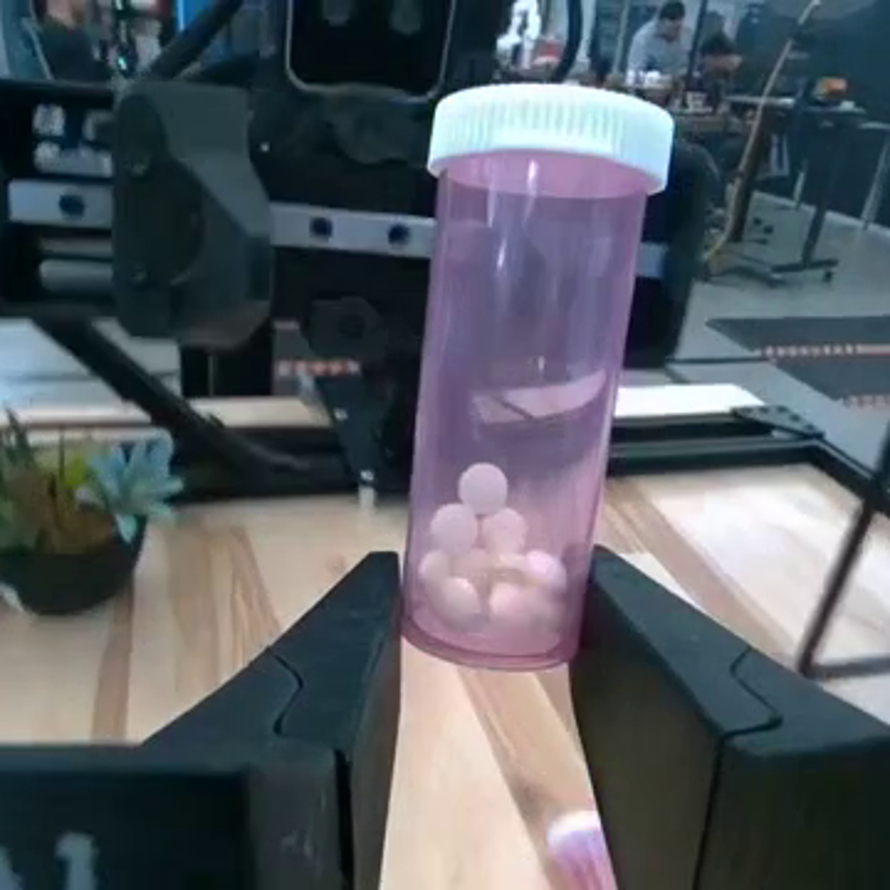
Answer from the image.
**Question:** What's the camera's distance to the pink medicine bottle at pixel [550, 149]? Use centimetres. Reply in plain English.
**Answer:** 8.7 centimetres.

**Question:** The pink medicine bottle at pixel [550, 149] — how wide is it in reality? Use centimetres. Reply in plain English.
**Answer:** It's about 2.3 centimetres across.

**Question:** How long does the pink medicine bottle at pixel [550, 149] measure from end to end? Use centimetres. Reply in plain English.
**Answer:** Approximately 6.6 centimetres.

